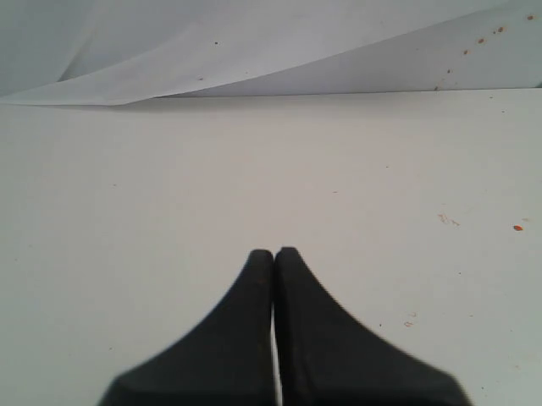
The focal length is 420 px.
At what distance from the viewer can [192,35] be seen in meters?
0.573

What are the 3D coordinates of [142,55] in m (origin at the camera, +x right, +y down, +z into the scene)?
(-0.182, -0.185, 0.601)

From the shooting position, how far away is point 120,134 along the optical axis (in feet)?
1.896

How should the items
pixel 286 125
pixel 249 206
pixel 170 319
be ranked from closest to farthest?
pixel 170 319 → pixel 249 206 → pixel 286 125

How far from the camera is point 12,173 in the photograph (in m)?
0.501

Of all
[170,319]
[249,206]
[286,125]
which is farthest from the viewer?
[286,125]

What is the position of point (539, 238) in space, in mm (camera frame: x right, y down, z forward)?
(238, 48, 371)

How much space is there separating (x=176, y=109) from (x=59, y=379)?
0.433m

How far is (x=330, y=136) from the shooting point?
1.788 feet

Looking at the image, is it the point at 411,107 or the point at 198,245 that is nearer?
the point at 198,245

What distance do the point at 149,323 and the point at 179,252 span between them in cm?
7.6

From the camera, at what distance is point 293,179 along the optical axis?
1.524 feet

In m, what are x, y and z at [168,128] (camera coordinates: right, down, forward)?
(-0.142, -0.077, 0.584)

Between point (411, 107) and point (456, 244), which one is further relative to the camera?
point (411, 107)

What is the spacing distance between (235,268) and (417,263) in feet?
0.506

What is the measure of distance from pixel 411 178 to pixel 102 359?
34.3cm

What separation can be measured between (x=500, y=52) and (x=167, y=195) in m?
0.517

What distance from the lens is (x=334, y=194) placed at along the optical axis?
0.439 meters

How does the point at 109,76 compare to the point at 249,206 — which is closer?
the point at 249,206

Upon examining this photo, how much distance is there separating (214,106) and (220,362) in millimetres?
600

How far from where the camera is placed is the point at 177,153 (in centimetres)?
52.6

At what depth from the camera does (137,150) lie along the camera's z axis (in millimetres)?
535

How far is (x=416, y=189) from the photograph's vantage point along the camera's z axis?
1.448 ft
